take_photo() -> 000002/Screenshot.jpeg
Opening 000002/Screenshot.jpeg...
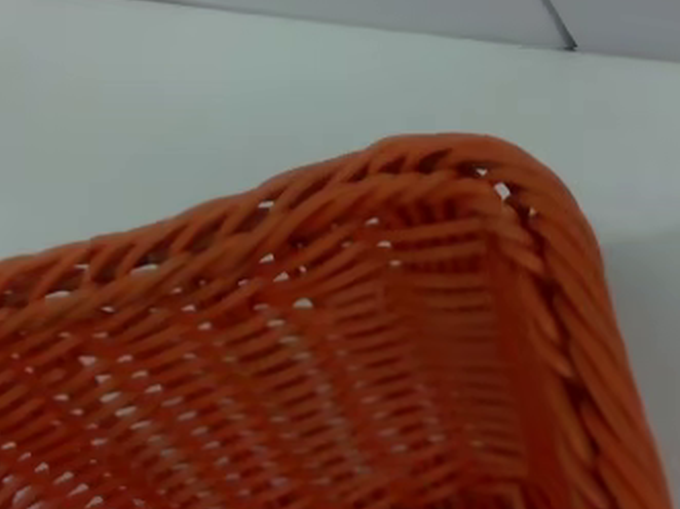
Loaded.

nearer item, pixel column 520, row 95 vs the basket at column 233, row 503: The basket at column 233, row 503
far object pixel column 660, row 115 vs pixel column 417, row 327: Pixel column 660, row 115
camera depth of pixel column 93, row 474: 31.0 cm
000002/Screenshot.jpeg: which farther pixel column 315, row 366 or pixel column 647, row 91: Pixel column 647, row 91
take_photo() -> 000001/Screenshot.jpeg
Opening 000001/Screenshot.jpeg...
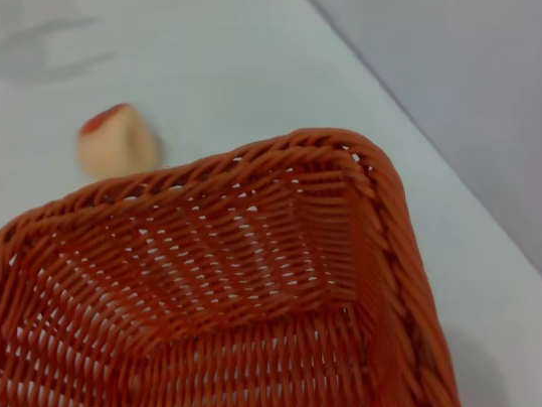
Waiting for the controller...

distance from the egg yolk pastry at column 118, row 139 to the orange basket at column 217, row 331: 15.3 cm
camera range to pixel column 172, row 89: 52.9 cm
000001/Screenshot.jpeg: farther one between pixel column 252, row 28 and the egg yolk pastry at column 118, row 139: Pixel column 252, row 28
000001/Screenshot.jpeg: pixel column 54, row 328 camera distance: 32.4 cm
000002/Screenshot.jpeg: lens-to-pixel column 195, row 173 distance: 42.4 cm
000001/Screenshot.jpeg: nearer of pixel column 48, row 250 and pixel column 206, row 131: Pixel column 48, row 250
